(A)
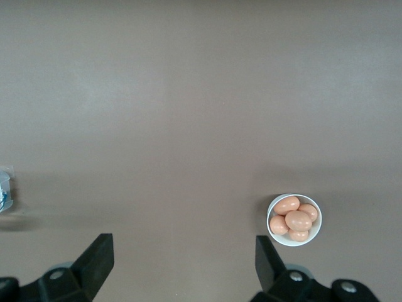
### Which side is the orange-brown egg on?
right

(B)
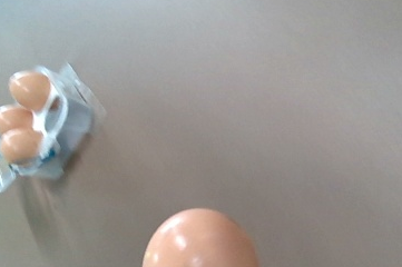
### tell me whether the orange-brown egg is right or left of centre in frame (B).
left

